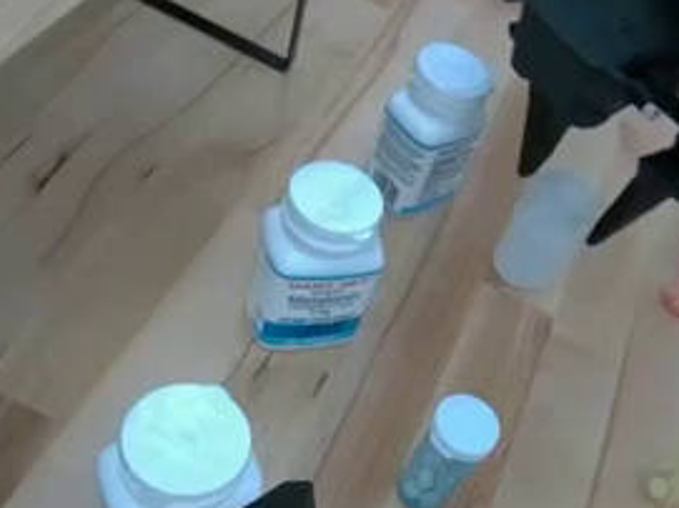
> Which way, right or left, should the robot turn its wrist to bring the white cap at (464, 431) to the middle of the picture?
Right.
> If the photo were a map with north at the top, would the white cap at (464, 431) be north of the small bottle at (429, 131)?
No.
